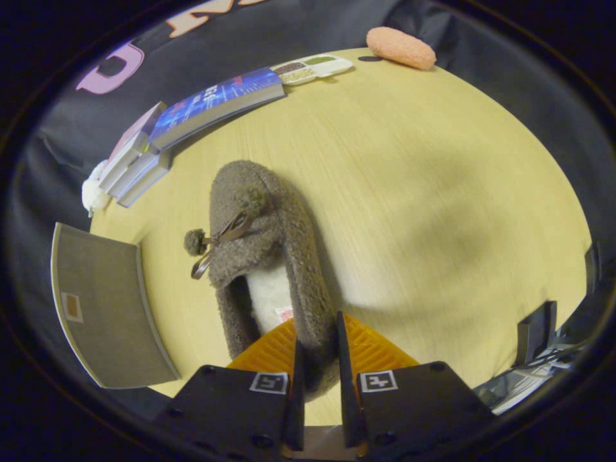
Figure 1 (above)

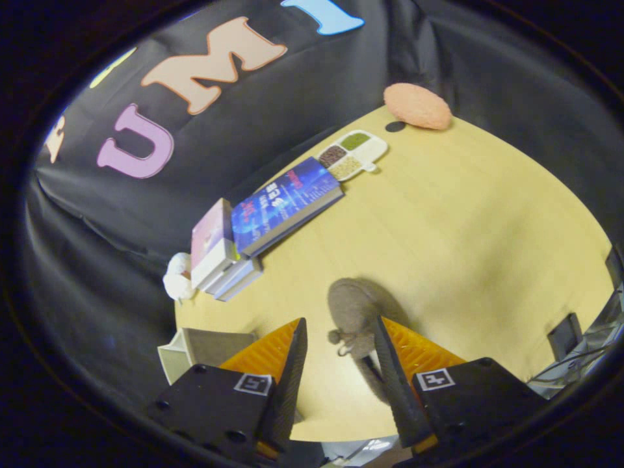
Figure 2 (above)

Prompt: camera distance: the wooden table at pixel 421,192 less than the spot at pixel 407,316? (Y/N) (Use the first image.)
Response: N.

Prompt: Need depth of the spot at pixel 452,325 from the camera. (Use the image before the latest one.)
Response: Around 13.6cm.

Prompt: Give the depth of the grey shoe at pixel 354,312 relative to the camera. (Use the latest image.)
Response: Looks like 24.1cm.

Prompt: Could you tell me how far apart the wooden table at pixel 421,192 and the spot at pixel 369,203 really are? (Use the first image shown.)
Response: That's roughly 5.4cm.

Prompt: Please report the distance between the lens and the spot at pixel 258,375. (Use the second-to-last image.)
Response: The camera is 6.5cm from the spot at pixel 258,375.

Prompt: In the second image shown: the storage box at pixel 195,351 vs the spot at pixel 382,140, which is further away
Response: The spot at pixel 382,140 sits farther back.

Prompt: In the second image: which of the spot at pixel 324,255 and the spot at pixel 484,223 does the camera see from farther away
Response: The spot at pixel 324,255 is deeper.

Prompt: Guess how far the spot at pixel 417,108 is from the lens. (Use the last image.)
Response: Close to 34.1cm.

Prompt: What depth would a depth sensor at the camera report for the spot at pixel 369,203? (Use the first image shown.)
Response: Roughly 19.1cm from the viewpoint.

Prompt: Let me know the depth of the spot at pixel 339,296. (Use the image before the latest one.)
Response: Depth: 17.1cm.

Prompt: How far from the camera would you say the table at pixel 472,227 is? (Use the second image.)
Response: Maybe 25.3cm.

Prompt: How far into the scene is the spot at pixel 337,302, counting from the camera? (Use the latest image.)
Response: It's 26.6cm away.

